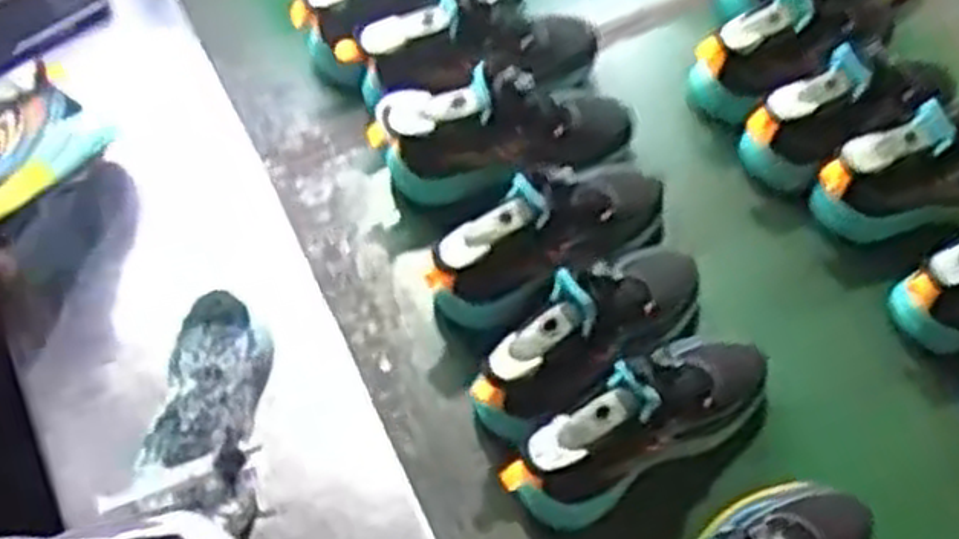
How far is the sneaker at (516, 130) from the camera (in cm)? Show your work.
Edge pixels: (389, 181), (628, 110)
Physical size across the view ≈ 21.6 cm
Apparent size = √((628 - 389)² + (181 - 110)²) = 249 px
Focal length ≈ 1080 px
Distance from the camera = focal length · physical size / apparent size = 1080 · 21.6 / 249 = 93.7 cm
